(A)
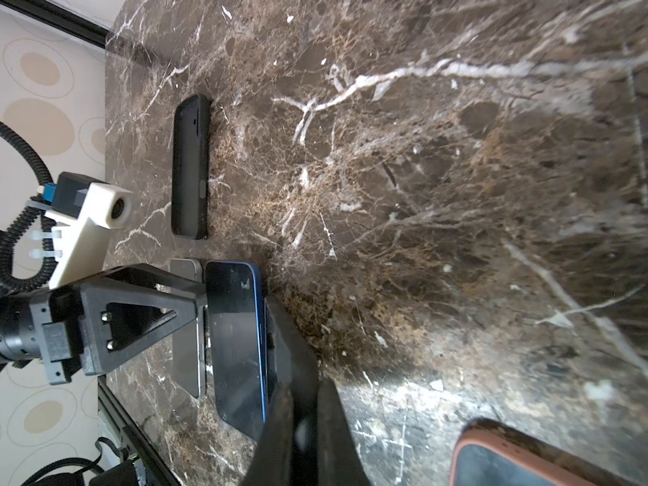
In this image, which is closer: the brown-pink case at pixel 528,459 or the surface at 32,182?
the brown-pink case at pixel 528,459
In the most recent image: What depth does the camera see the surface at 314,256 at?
200 mm
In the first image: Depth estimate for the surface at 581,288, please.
115 mm
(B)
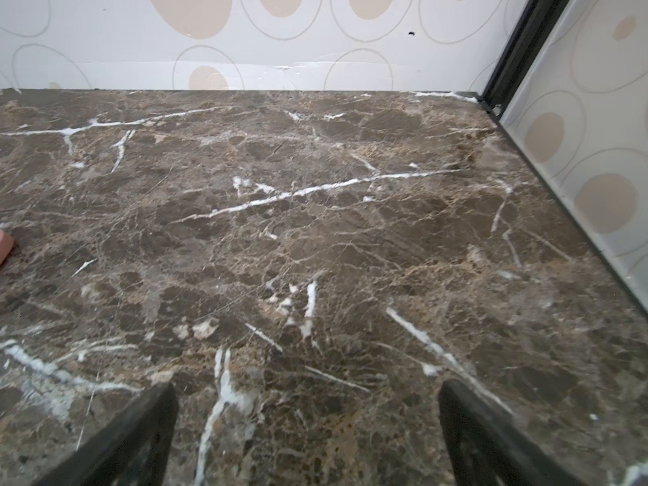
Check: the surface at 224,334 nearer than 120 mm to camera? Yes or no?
no
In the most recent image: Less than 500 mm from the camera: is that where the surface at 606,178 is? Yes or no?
yes
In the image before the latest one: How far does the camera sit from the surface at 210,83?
288 mm
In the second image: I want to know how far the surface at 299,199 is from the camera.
248 mm
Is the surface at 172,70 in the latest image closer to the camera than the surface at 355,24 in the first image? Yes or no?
no
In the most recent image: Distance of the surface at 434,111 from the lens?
352 mm
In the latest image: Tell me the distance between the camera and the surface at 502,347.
183 mm
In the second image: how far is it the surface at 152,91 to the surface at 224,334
342 mm
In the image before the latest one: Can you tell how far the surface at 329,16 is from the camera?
190 mm
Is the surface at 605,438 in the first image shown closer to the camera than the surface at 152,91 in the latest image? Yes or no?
yes
